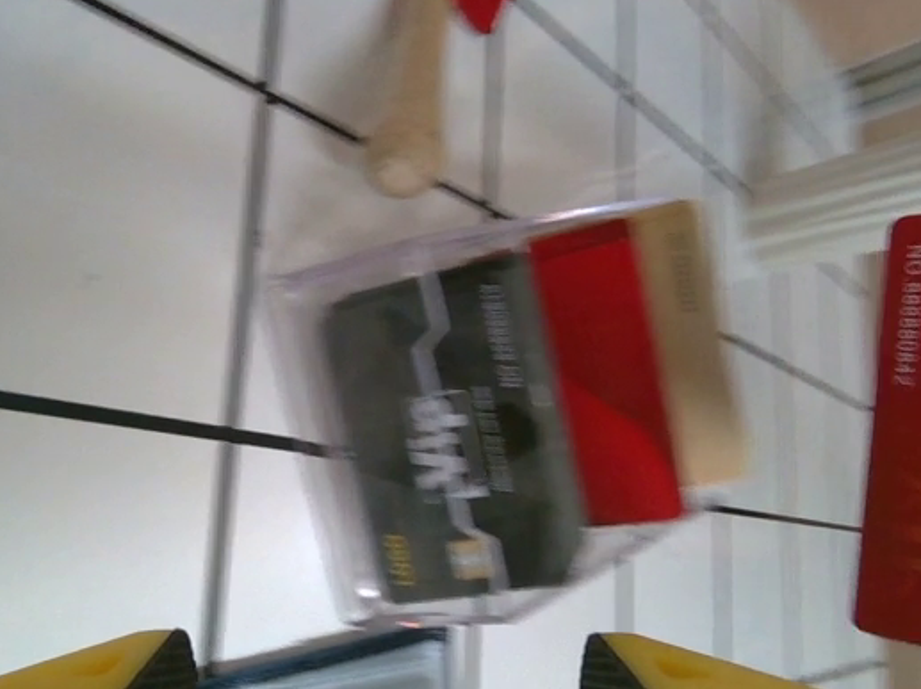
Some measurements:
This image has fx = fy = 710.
> In OpenGL-style texture coordinates with v = 0 at the bottom of the image, which has the smaller v, the black VIP card at column 446, row 390 or the red credit card at column 905, row 542?
The red credit card.
> If the camera wanted to lean toward the red credit card at column 905, row 542, which way would it lean, right or left?
Right.
> If the wrist camera rolled 180 degrees about its lens axis, on which side of the red credit card at column 905, row 542 would the black VIP card at column 446, row 390 appear, left or right?
Right.
